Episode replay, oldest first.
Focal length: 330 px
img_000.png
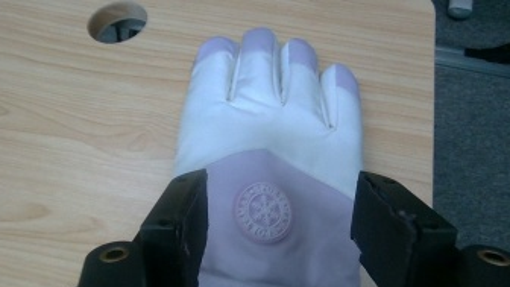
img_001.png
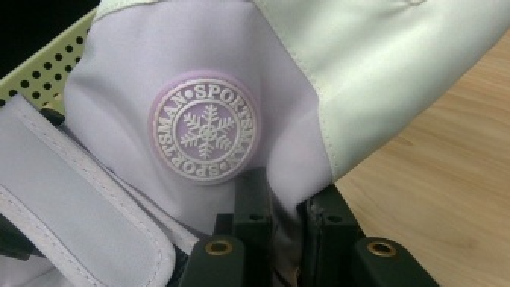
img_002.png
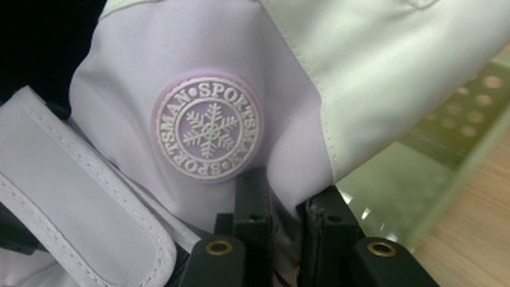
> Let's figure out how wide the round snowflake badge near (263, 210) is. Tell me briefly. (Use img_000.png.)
Something like 0.027 m.
